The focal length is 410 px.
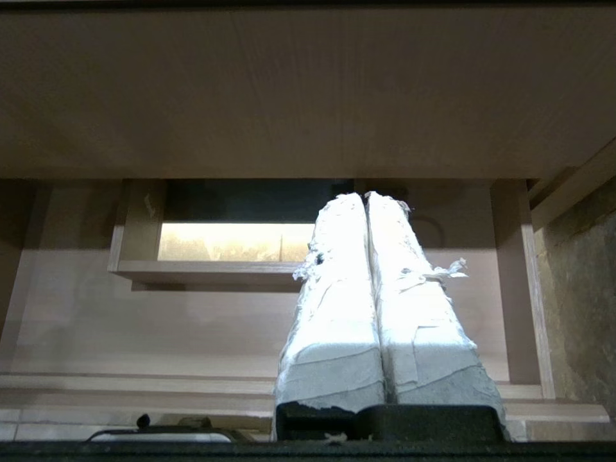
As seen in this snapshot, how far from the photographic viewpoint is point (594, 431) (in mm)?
592

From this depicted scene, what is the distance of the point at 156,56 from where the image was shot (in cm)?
35.8

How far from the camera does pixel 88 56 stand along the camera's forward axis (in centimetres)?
36.1

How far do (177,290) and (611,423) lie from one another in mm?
699

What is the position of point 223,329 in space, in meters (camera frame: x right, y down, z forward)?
(-0.140, 0.167, 0.704)

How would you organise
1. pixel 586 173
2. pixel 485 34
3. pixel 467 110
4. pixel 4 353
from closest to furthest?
pixel 485 34 < pixel 467 110 < pixel 586 173 < pixel 4 353

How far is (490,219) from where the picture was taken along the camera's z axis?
72.3cm

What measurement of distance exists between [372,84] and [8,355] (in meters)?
0.75

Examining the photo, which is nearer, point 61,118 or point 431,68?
point 431,68

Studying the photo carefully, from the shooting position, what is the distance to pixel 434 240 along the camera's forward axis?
28.37 inches

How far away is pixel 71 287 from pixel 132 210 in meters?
0.20

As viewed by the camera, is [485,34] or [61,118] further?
[61,118]

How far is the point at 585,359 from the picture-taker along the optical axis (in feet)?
2.02

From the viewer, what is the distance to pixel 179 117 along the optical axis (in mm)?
447

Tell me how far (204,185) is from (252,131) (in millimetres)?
375

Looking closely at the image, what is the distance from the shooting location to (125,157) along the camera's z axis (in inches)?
21.32

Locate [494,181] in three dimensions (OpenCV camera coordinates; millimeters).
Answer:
(334, -88, 717)

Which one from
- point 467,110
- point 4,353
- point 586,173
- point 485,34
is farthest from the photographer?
point 4,353

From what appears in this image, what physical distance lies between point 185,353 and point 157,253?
0.19 metres

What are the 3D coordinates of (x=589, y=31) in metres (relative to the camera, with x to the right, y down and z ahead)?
(0.218, -0.154, 0.306)

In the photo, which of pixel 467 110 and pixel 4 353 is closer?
pixel 467 110

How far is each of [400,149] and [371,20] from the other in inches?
8.13

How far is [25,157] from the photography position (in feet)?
1.80
